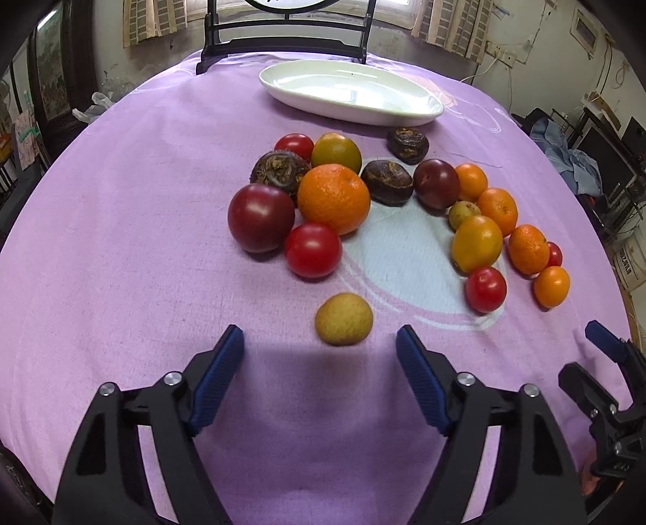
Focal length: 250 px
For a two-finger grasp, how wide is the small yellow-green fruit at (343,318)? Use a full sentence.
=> To grasp the small yellow-green fruit at (343,318), the gripper must open about 2.8 centimetres.
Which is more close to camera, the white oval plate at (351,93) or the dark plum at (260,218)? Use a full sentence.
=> Of the two, the white oval plate at (351,93) and the dark plum at (260,218), the one nearest the camera is the dark plum.
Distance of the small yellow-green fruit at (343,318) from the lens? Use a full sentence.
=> The small yellow-green fruit at (343,318) is at a depth of 11.1 centimetres.
